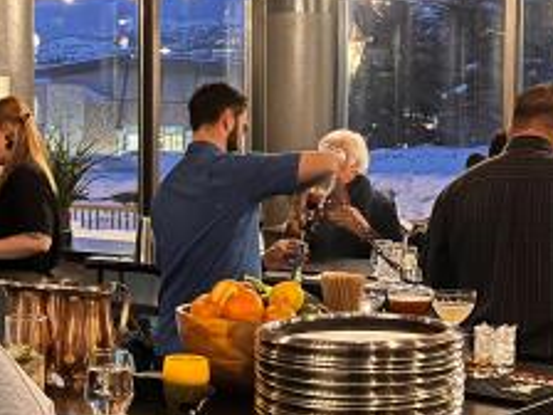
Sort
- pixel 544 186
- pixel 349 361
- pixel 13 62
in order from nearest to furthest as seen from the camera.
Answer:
pixel 349 361, pixel 544 186, pixel 13 62

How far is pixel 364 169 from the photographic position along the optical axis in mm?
6047

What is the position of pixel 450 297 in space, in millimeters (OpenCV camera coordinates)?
(361, 187, 2868)

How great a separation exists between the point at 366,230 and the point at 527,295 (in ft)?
7.64

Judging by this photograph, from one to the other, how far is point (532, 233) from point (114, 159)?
5.06m

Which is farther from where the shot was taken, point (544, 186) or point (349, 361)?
point (544, 186)

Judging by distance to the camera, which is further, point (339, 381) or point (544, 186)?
point (544, 186)

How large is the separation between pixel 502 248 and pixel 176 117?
5.15 meters

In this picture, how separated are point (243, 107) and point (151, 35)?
415 cm

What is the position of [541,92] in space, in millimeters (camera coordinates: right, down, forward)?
(666, -289, 3464)

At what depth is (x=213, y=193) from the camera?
12.5ft

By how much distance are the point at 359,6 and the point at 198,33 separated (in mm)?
1080

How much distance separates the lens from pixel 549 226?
331 centimetres

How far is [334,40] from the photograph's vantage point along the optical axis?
8.71 meters

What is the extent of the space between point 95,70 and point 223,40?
994mm

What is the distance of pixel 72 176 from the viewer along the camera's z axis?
7525 millimetres

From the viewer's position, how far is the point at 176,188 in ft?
12.7

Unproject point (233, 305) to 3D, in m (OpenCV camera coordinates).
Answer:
(-0.08, 0.18, 2.52)

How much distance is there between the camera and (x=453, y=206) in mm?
3486

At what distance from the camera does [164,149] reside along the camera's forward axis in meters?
8.20

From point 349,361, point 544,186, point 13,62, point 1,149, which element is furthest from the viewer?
point 13,62

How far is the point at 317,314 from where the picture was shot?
8.35 feet
